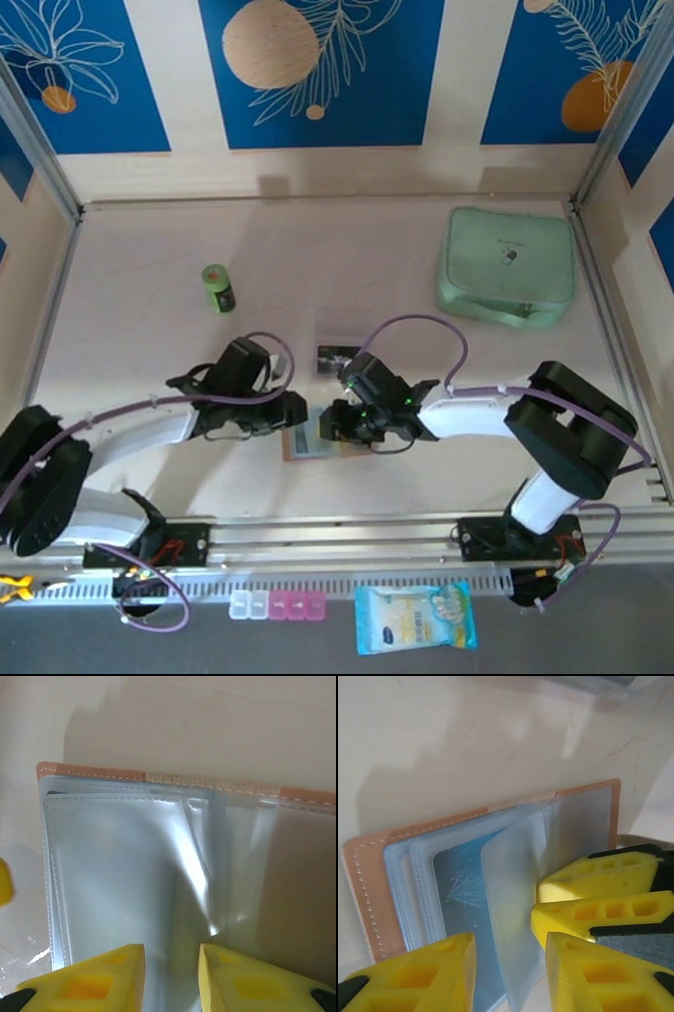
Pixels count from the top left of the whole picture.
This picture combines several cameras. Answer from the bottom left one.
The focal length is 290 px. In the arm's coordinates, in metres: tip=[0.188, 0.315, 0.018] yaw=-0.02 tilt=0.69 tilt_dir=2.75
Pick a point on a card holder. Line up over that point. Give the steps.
Card holder: pixel (97, 773)
Where the gripper would land: (176, 957)
Gap right in the image ≈ -0.040 m
Gap up in the image ≈ 0.058 m
Image right, in the arm's axes = (cos(yaw), sin(yaw)) = (cos(-0.02), sin(-0.02)) = (1.000, -0.020)
Image up, in the arm's axes = (-sin(yaw), cos(yaw)) = (0.020, 1.000)
Move = gap right × image right + gap up × image up = -0.040 × (1.000, -0.020) + 0.058 × (0.020, 1.000) = (-0.039, 0.059) m
Goal = tip + move = (0.188, 0.315) + (-0.039, 0.059) = (0.149, 0.374) m
Length of the move = √((-0.039)² + 0.059²) = 0.071 m
Lined up before the move (within 0.02 m)? 0.071 ≥ 0.02, so no
